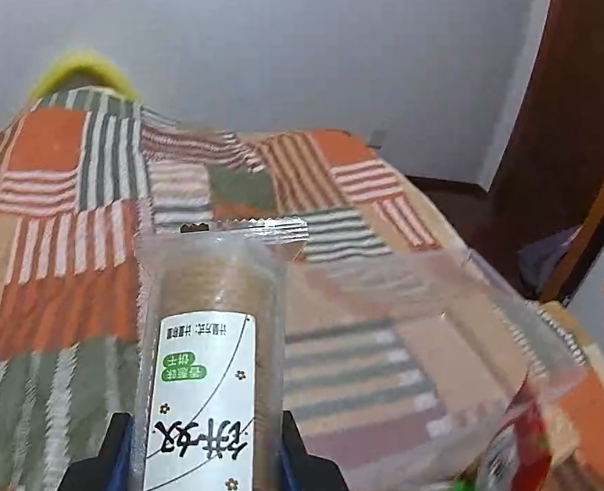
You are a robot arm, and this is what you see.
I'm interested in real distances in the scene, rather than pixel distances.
Question: dist the spot at (x=290, y=389) to the spot at (x=27, y=487)?
Answer: 7.5 in

Question: Please determine how far apart the spot at (x=222, y=14) and the spot at (x=261, y=483) are.
Answer: 61.3 in

Question: Tell me the distance from the viewpoint to the spot at (x=27, y=487).
Answer: 7.0 in

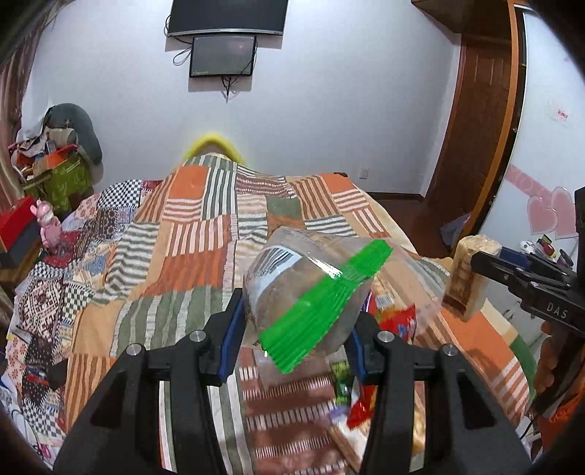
Question: dist the spot at (x=129, y=123) to the spot at (x=240, y=322)?
Answer: 64.6 in

Question: Please determine how far apart the spot at (x=478, y=219) and the spot at (x=309, y=103) are.
Answer: 53.1 in

Question: Tell me the distance from the viewpoint to the spot at (x=129, y=123).
Answer: 41.6 in

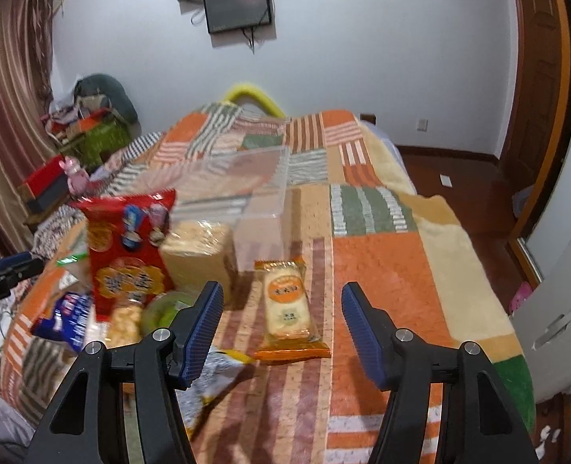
Question: dist the spot at (x=80, y=145) to the spot at (x=404, y=132)?
Answer: 90.4 in

Question: Please determine how far apart the spot at (x=226, y=74) and the spot at (x=343, y=257) are.
Answer: 61.5 in

Question: Tell me the distance from the viewpoint to the spot at (x=404, y=132).
Answer: 60.6 in

